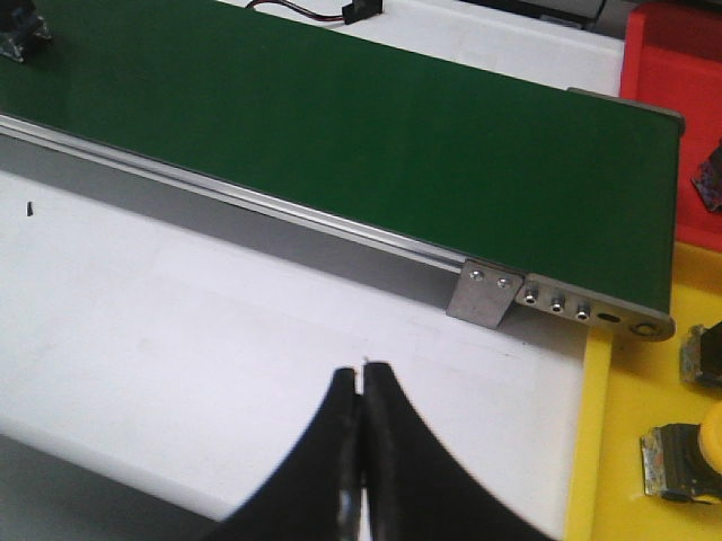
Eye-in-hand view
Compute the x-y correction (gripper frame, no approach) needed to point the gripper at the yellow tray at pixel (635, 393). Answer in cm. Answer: The in-plane displacement from the gripper axis to the yellow tray at pixel (635, 393) amounts to 16.5 cm to the right and 12.7 cm down.
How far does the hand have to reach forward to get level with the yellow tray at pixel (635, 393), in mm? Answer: 194 mm ahead.
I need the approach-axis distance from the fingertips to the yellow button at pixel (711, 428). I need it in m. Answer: Roughly 0.117 m ahead of the tips.
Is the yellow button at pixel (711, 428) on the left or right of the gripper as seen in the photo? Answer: From what I can see, right.
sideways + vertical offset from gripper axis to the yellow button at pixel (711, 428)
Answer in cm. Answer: Move the gripper 15.9 cm to the right and 9.3 cm down.
